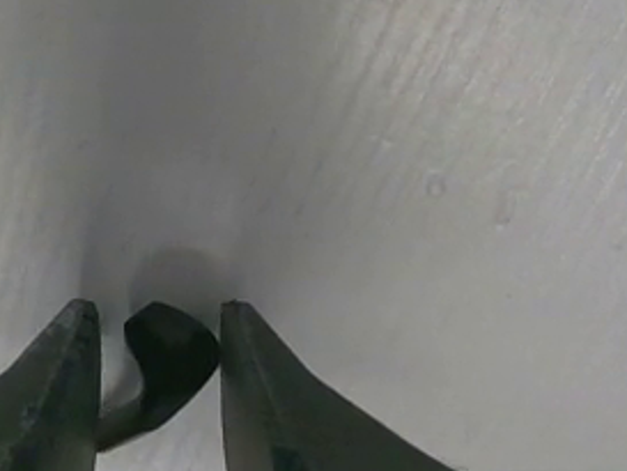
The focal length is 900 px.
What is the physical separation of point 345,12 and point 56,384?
2.69 inches

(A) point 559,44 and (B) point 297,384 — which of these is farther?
(A) point 559,44

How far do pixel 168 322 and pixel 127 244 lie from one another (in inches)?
0.59

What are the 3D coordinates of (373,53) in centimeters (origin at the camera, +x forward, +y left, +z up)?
(13.6, -0.9, 2.7)

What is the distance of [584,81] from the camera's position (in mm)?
141

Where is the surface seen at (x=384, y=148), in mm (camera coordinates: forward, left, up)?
(142, -11, 14)

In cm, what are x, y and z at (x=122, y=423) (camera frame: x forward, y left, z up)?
(15.6, 3.4, -3.3)

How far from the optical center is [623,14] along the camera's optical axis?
0.451 feet

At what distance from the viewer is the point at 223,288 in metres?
0.15

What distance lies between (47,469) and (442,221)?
8.6 cm

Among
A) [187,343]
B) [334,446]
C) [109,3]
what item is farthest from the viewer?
[187,343]

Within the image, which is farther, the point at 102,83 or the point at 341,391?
the point at 341,391

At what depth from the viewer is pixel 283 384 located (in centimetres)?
10.5

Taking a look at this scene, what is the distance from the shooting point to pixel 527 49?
138mm

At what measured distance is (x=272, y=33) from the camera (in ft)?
0.43

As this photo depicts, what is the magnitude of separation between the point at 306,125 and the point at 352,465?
68mm

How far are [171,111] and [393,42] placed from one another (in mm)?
35

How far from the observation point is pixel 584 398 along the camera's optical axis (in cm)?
16.6

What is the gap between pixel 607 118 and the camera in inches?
5.68

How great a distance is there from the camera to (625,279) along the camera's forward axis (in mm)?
156

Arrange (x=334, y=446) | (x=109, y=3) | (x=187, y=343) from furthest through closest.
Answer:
(x=187, y=343), (x=109, y=3), (x=334, y=446)

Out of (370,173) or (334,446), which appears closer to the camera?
(334,446)

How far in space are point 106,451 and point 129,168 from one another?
5.5 centimetres
